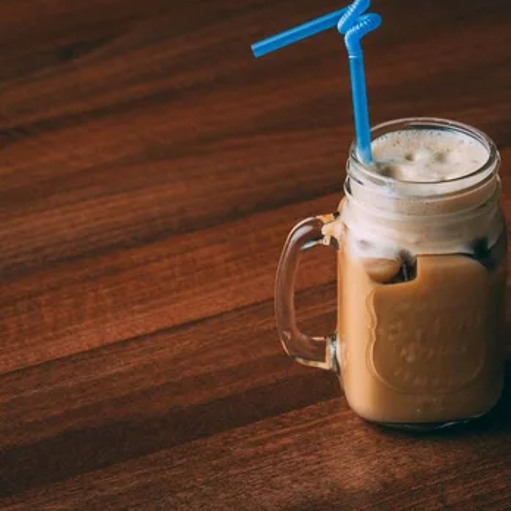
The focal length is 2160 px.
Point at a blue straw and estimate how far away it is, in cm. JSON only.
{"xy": [353, 46], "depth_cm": 96.2}
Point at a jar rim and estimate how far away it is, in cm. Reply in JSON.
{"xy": [420, 184], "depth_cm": 97.4}
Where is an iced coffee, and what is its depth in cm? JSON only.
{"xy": [420, 275], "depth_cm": 98.9}
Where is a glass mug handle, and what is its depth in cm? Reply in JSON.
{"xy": [285, 297], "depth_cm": 104.0}
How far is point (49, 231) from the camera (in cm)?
119.2
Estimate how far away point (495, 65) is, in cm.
138.5
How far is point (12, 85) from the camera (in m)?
1.362
